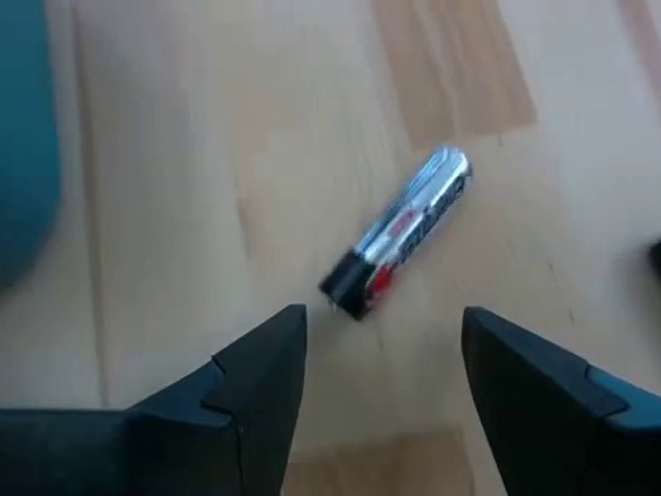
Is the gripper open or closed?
The gripper is open.
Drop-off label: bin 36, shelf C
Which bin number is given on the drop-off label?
The label gives bin 36.
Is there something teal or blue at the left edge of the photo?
Yes, part of a teal-blue object shows at the left edge.
how far is it point (36, 77) to the silvery battery @ (400, 236)
Roughly is fine. Reply in plain English.
It comes to 4 inches.
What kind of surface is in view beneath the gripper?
A light wooden surface.
Please report the distance between the lens and the silvery battery @ (400, 236). Roughly is fine. Reply in plain English.
Depth: 4 inches.
Which sits further from the lens, point (200, 244) or point (479, 471)? Reply in plain English.
Point (200, 244), by depth.
